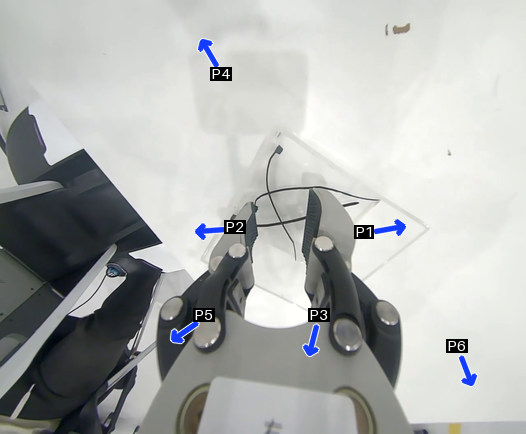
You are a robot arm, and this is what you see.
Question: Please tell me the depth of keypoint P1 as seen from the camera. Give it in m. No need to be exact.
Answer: 0.14 meters

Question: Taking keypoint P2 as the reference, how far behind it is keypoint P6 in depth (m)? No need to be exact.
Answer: 0.07 meters

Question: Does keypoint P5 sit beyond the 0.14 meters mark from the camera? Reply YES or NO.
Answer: NO

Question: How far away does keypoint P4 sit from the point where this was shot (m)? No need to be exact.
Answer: 0.10 meters

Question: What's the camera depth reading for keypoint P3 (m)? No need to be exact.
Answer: 0.05 meters

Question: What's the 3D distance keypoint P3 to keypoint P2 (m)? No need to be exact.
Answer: 0.13 meters

